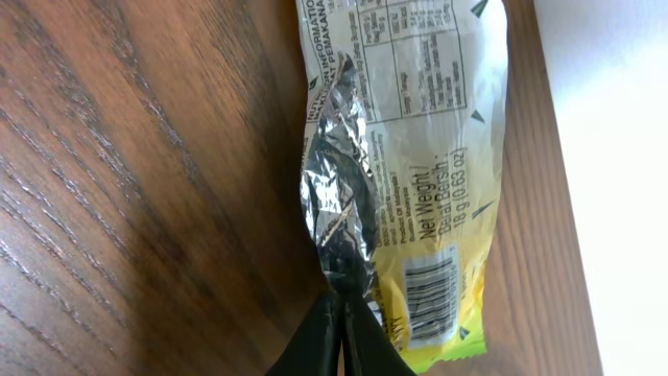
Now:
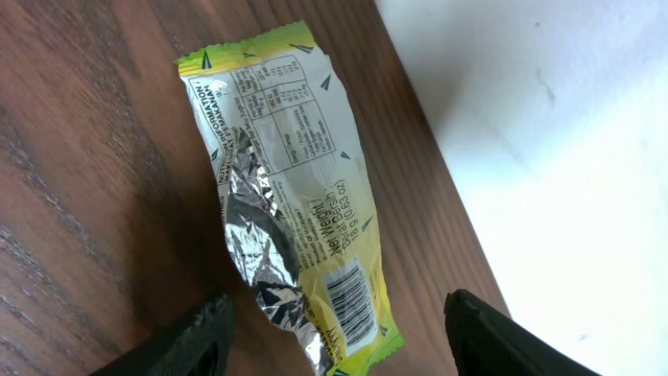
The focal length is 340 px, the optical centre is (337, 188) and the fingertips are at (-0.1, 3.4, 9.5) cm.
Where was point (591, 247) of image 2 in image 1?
out of view
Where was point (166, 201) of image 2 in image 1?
[273, 126]
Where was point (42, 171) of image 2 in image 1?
[146, 70]
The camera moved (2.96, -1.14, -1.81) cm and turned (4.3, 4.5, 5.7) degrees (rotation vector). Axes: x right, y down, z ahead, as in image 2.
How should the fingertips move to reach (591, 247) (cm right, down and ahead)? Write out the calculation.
Same point in image 1: out of view, so can't triangulate
Estimated depth ≈ 15.2 cm
Right of the camera = (x − centre x) × depth / focal length = (591 − 337) × 15.2 / 340 = 11.4 cm
Down from the camera = (y − centre y) × depth / focal length = (247 − 188) × 15.2 / 340 = 2.6 cm
From the fingertips = (right, down, depth) − fingertips = (11.4, 2.6, 15.2) − (-0.1, 3.4, 9.5) = (11.5, -0.8, 5.7) cm
Between the fingers? no
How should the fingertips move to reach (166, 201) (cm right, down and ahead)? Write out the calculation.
Same point in image 1: (273, 126)
Lens distortion: small
With the camera's turn undone = (273, 126) rotated by (-4.3, -4.5, -5.7) degrees = (241, 159)
Parallax in x = 241 − 166 = 75 px
Pixels from centre = 241 − 337 = -96 px
Depth = (focal length × move right − pixels from centre × move ahead) / parallax = (340 × 2.96 − (-96) × (-1.81)) / 75 = (1006.4 − 173.76) / 75 = 832.64 / 75 = 11.1 cm
Right of the camera = (x − centre x) × depth / focal length = (166 − 337) × 11.1 / 340 = -5.6 cm
Down from the camera = (y − centre y) × depth / focal length = (201 − 188) × 11.1 / 340 = 0.4 cm
From the fingertips = (right, down, depth) − fingertips = (-5.6, 0.4, 11.1) − (-0.1, 3.4, 9.5) = (-5.5, -3.0, 1.6) cm
Between the fingers? no
